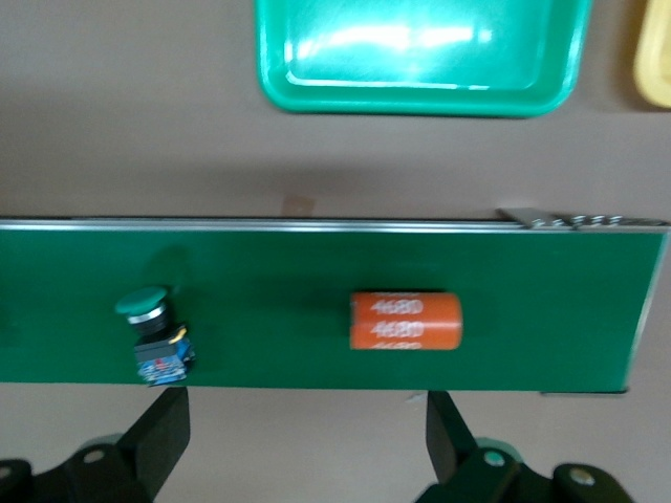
Would the hand remain short of the yellow tray at (653, 55) following a 40 cm forward move along its axis?
Answer:
nope
After a 6 cm push forward along its pointing axis, is the end effector still shy of the orange cylinder at (411, 320)?
Answer:
yep
Is the gripper going to be short of the green button at (143, 301) even after moving 10 cm in the direction it points?
Answer:
yep
Say whether the arm needs to shift left or right to align with the green tray at (362, 57).
Answer:
right
Is the orange cylinder at (411, 320) to your left, gripper-wise?
Answer:
nope
Tell me the sideways distance I'd have to cover to line up with the green button at (143, 301). (Unit: cm) Count right as positive.
Answer:
-14.3
can u tell if the yellow tray at (653, 55) is left or right of gripper
Answer:
right
In the approach direction, what's the distance between the fingertips and the green tray at (362, 57) (cm)?
Answer:
19.6
